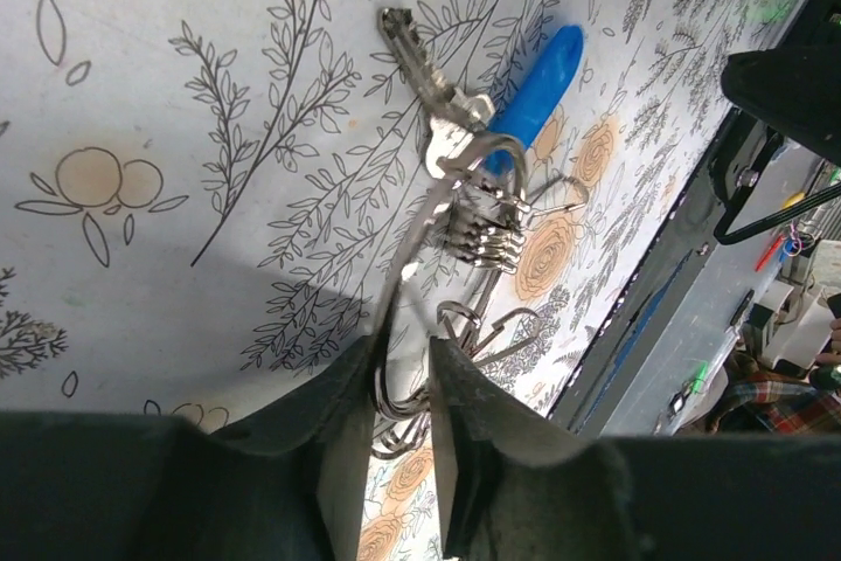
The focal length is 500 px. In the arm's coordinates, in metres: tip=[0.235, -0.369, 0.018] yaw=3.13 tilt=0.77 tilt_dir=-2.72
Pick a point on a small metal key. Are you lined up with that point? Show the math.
Small metal key: pixel (461, 113)
Spot straight below the gripper: (384, 339)
Error right in the picture ~ 0.027 m
Error up in the picture ~ 0.062 m
Picture right, in the arm's axes = (cos(yaw), sin(yaw)) = (cos(3.13), sin(3.13)) = (-1.000, 0.012)
Picture up, in the arm's axes = (-sin(yaw), cos(yaw)) = (-0.012, -1.000)
Move = error right * picture right + error up * picture up = 0.027 * (-1.000, 0.012) + 0.062 * (-0.012, -1.000) = (-0.028, -0.062) m
Target = tip + move = (0.235, -0.369) + (-0.028, -0.062) = (0.207, -0.431) m
Length of the move = sqrt((-0.028)**2 + (-0.062)**2) = 0.068 m
Lined up (within 0.02 m)? 0.068 >= 0.02, so no
